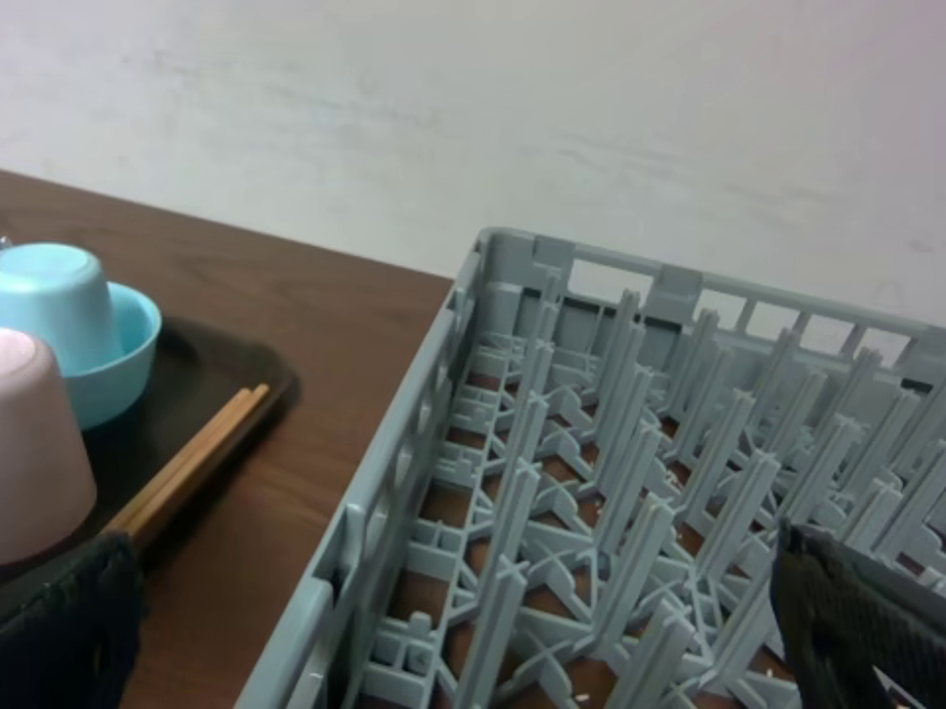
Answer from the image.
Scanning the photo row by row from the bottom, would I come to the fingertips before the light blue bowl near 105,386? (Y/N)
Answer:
Y.
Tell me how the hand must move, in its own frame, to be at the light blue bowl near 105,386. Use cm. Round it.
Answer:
It's 18 cm to the left, 9 cm down and 23 cm forward.
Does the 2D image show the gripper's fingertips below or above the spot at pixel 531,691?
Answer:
In the 2D image, the gripper's fingertips are above the spot at pixel 531,691.
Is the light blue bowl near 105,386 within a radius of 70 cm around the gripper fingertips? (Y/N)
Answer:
Y
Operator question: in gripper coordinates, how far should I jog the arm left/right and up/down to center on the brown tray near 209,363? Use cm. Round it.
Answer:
The alignment correction needed for the brown tray near 209,363 in gripper coordinates is 16 cm to the left and 11 cm down.
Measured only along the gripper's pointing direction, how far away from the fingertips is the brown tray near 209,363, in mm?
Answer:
About 315 mm.
